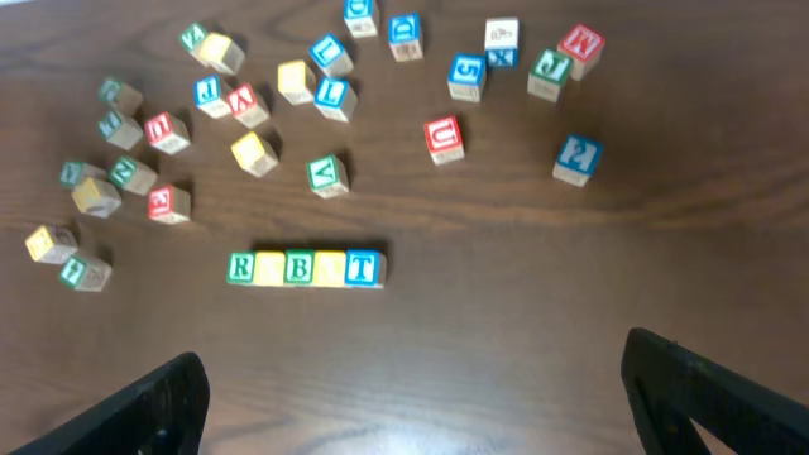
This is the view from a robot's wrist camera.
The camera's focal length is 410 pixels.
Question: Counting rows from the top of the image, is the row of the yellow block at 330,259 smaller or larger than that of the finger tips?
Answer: smaller

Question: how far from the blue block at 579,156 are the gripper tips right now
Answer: approximately 30.4 centimetres

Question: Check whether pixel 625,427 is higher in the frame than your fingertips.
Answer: no

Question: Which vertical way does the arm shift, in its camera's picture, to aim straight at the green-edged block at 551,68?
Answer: up

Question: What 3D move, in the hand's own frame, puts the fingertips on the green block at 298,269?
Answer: left by 9.5 centimetres, down by 12.3 centimetres, forward by 25.5 centimetres

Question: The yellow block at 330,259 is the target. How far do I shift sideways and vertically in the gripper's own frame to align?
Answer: left by 6.5 centimetres, down by 11.2 centimetres

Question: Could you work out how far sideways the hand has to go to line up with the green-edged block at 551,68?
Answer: right by 13.2 centimetres

